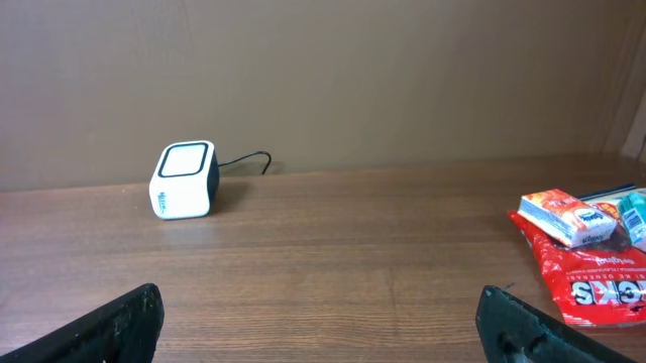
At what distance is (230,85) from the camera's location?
0.579 metres

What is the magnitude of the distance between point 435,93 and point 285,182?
0.312m

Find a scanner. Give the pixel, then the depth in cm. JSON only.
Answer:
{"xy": [184, 187], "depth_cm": 48.7}

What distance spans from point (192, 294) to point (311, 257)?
14.1 cm

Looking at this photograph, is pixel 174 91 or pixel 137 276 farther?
pixel 174 91

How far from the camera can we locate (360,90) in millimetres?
579

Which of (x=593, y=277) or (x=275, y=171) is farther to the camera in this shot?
(x=275, y=171)

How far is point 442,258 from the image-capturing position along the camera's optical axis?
382 mm

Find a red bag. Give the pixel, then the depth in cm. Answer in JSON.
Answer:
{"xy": [590, 277], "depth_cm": 30.0}

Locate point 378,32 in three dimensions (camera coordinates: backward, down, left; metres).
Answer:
(-0.538, -0.244, -0.096)

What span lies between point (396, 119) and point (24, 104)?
2.257ft

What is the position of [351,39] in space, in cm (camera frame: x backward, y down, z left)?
(-54.3, -23.4, -5.3)

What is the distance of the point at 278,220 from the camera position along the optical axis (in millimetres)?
484

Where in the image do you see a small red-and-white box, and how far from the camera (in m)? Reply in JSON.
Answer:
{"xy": [565, 219], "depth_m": 0.342}

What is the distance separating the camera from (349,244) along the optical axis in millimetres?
421

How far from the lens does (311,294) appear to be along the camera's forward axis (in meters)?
0.346

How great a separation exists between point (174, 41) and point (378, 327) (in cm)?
53.8

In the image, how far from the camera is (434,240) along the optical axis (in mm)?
414

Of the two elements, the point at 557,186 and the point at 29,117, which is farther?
the point at 29,117

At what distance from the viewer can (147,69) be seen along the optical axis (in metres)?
0.571
